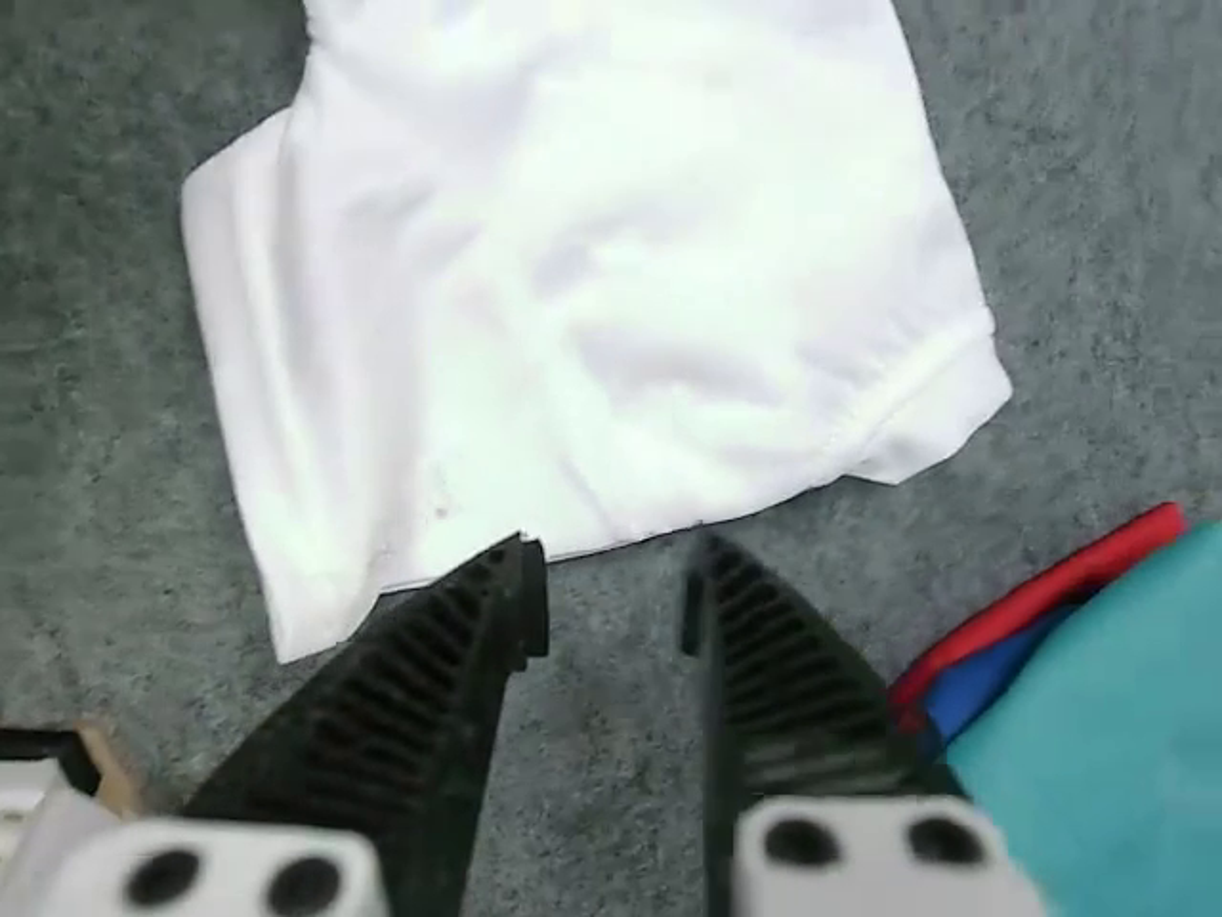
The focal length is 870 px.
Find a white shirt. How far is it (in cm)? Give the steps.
Pixel: (611, 289)
Edges: (209, 357), (932, 143)
Apparent size = sqrt((932 - 209)**2 + (357 - 143)**2) = 754 px
Real size ~ 21.4 cm
Depth = focal length * real size / apparent size = 870 * 21.4 / 754 = 24.7 cm
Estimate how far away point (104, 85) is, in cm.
18.9
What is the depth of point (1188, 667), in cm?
24.1
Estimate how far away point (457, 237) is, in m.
0.219
